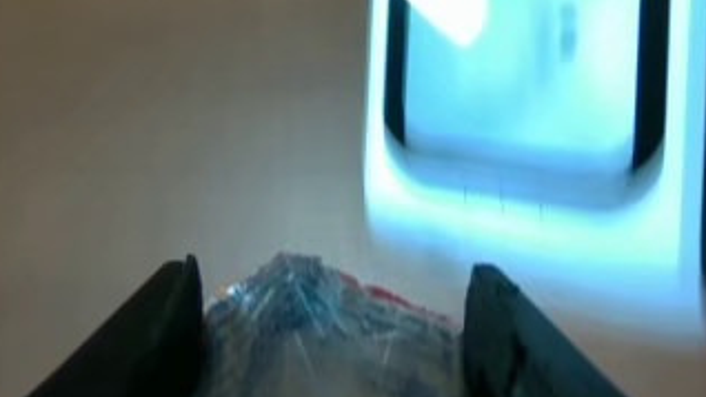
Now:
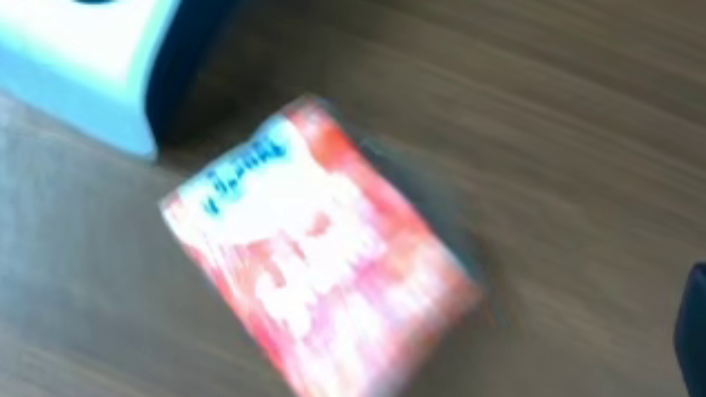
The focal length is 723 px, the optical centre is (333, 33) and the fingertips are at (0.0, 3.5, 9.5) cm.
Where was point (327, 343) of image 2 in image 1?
out of view
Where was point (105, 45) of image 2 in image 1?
[650, 238]
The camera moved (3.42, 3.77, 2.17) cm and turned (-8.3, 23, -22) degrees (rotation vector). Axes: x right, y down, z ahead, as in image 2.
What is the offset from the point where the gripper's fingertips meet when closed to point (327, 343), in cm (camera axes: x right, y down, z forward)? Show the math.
In image 1: out of view, so can't triangulate
Estimated depth ~ 18.2 cm
Right of the camera = (x - centre x) * depth / focal length = (327 - 333) * 18.2 / 723 = -0.2 cm
Down from the camera = (y - centre y) * depth / focal length = (343 - 33) * 18.2 / 723 = 7.8 cm
Offset = (right, down, depth) - fingertips = (-0.2, 7.8, 18.2) - (0.0, 3.5, 9.5) = (-0.2, 4.3, 8.7) cm
Would closing now pinch that exact spot? no
